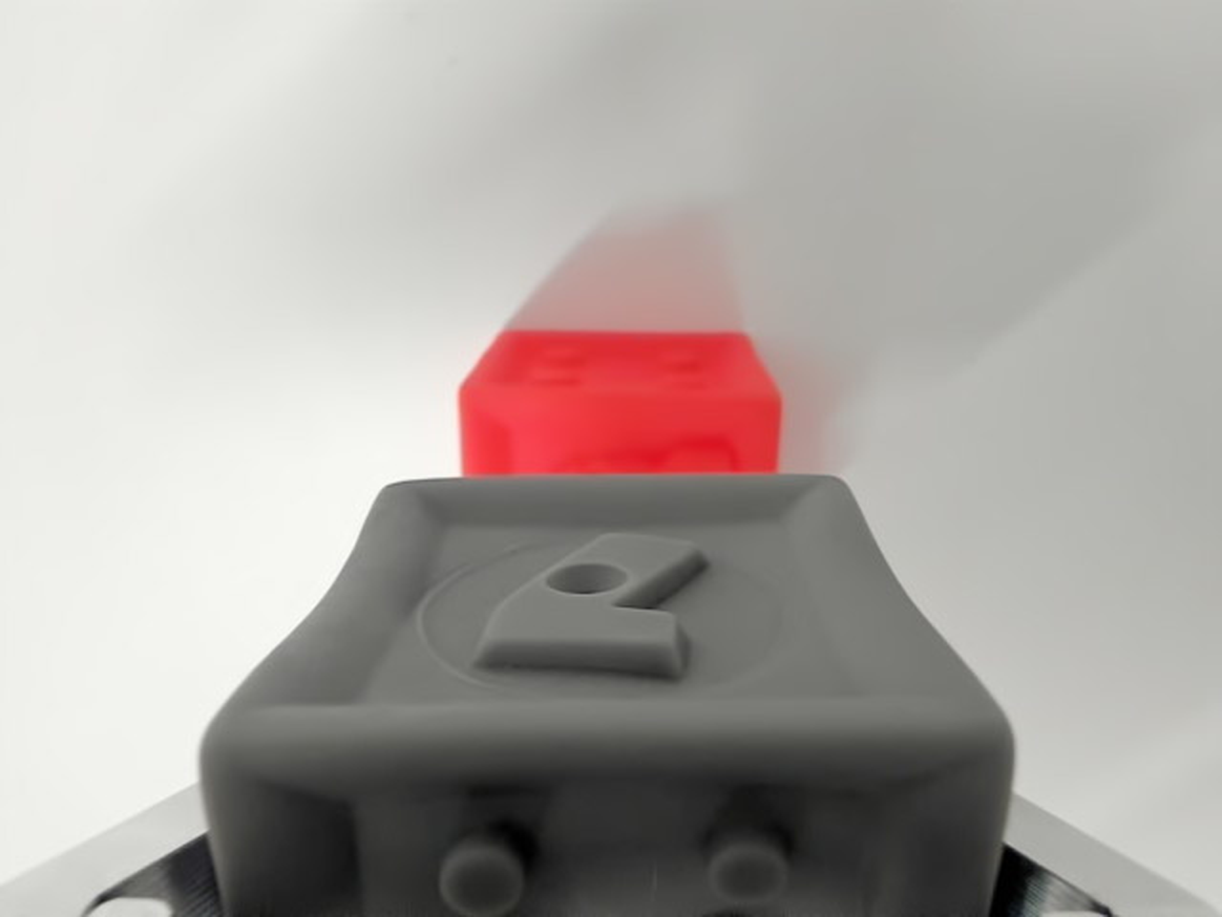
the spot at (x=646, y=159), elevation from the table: 0.0 cm
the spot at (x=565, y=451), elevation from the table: 5.2 cm
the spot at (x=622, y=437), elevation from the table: 5.2 cm
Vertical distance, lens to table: 20.8 cm
